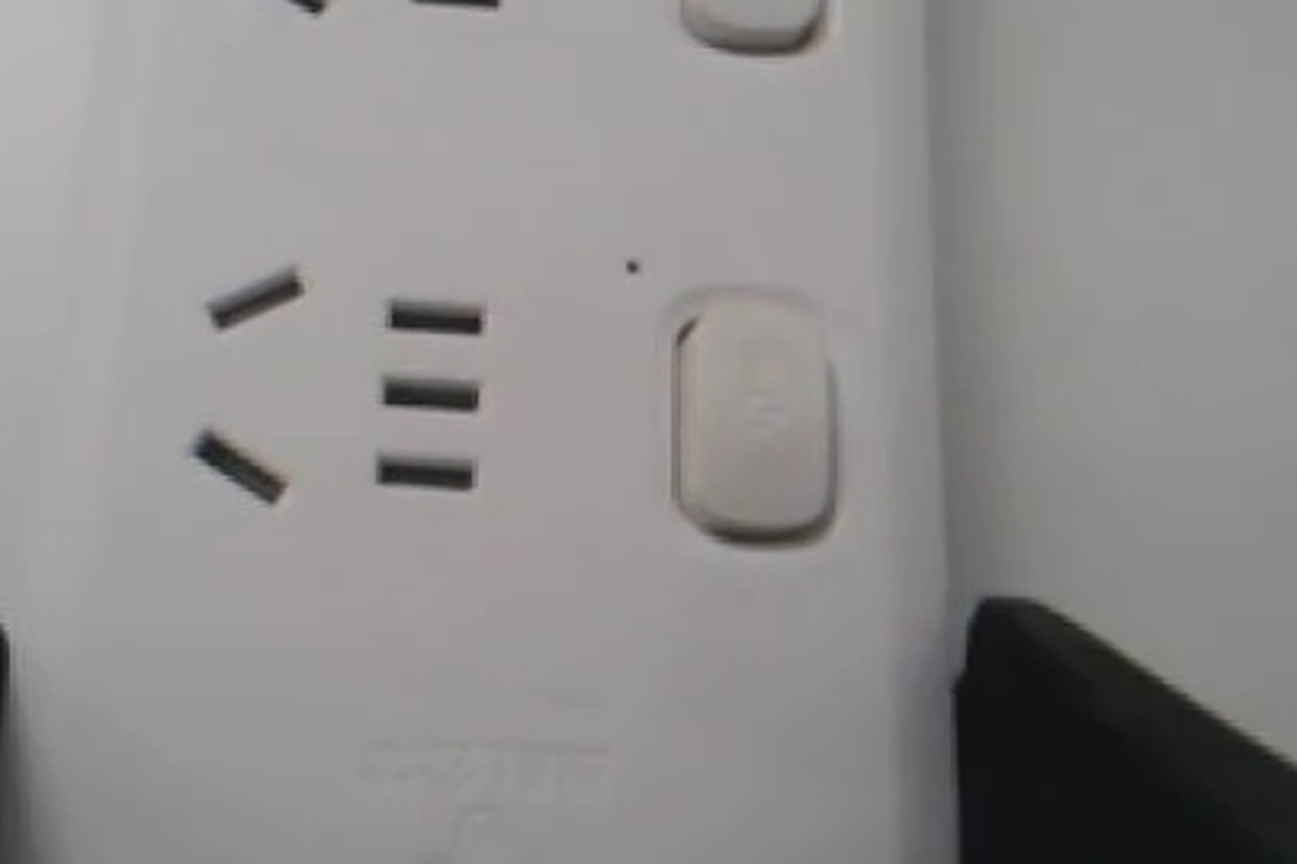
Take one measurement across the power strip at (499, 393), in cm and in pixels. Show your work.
True size ≈ 6.6 cm
Opposite edges: (65, 393), (932, 393)
Apparent size = 932 − 65 = 867 px
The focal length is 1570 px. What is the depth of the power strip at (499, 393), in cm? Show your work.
Distance = focal length × true size ÷ apparent size = 1570 × 6.6 ÷ 867 = 12.0 cm
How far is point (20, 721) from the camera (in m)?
0.111
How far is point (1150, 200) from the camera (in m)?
0.162
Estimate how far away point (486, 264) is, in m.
0.121
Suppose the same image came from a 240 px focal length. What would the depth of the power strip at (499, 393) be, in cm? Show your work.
Distance = focal length × true size ÷ apparent size = 240 × 6.6 ÷ 867 = 1.8 cm
